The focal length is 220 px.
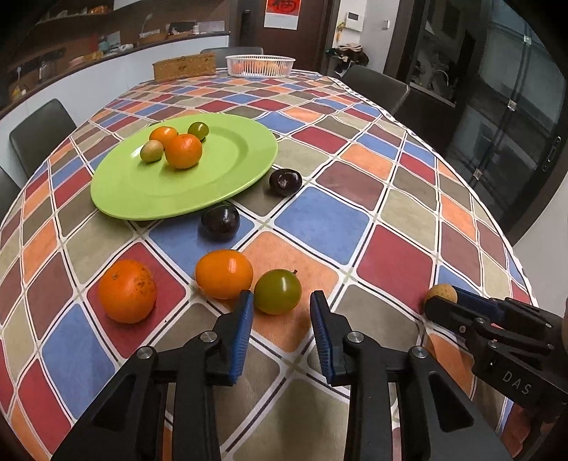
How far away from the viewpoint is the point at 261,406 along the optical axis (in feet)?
0.304

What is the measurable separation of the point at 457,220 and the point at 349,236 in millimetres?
178

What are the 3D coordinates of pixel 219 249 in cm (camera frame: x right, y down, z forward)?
(-4.5, 0.6, 15.3)

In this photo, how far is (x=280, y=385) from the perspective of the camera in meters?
0.101

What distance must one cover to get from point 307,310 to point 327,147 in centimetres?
22.3

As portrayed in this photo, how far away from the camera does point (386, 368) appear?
0.058m

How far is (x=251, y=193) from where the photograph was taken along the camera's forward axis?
19.3 centimetres

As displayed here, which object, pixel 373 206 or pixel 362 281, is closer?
pixel 362 281

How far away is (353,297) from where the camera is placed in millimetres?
140

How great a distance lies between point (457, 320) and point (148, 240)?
226 millimetres

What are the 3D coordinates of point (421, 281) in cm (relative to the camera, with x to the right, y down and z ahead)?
(11.6, 3.4, 15.3)

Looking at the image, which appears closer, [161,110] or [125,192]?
[125,192]

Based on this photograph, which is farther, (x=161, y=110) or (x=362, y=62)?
(x=362, y=62)

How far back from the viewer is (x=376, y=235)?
17.8 centimetres

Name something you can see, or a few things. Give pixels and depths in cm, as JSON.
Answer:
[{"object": "green tomato", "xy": [278, 292], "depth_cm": 11.4}]

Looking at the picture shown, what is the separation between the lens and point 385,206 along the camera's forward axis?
0.206 m

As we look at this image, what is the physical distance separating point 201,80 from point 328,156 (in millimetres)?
618

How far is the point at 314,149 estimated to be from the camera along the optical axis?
0.861ft
